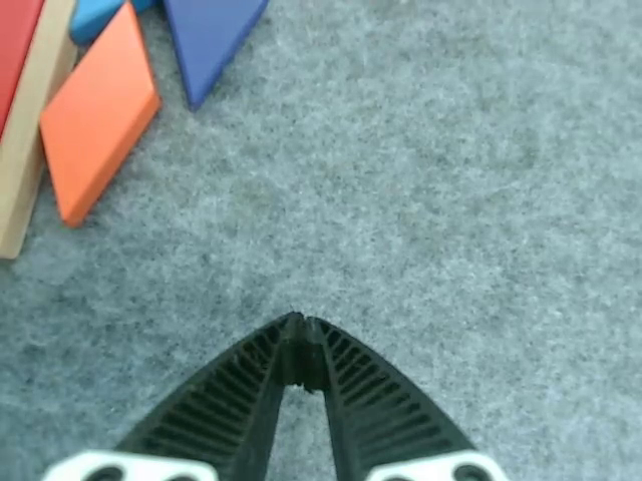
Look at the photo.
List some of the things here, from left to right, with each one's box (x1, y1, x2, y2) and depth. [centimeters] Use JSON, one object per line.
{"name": "red wooden block", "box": [0, 0, 44, 138], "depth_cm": 14.0}
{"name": "orange diamond block", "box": [40, 1, 160, 226], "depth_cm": 13.6}
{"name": "dark blue block", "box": [165, 0, 268, 109], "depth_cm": 14.4}

